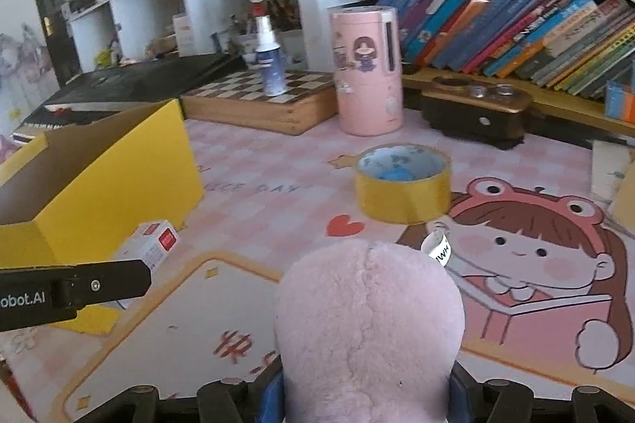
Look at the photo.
Input: If this photo were printed on thin paper and viewed from the printed side, on which side would the yellow box at (81, 192) be: left or right? Answer in JSON.
Output: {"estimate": "left"}
Input: Sorting items by how far they are from the camera, farthest first, does the pink plush toy come after the yellow tape roll? Answer in JSON.
Output: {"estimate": "yes"}
Input: If you cropped rows off the bottom of the photo one at a time, which of the yellow tape roll or the pink plush toy would disappear first? Answer in JSON.
Output: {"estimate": "the pink plush toy"}
Input: If the image were displayed upside down on a monitor, which of the yellow tape roll or the pink plush toy would a viewer see further up the screen? Answer in JSON.
Output: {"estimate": "the pink plush toy"}
Input: Would `dist(the yellow tape roll) < dist(the pink plush toy)` evaluate to true, with dist measured from the camera? Answer in JSON.
Output: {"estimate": "no"}
Input: Sweeping your eyes across from the right edge, would the staple box at (149, 244) be seen after or before the midpoint? Answer in JSON.
Output: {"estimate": "after"}
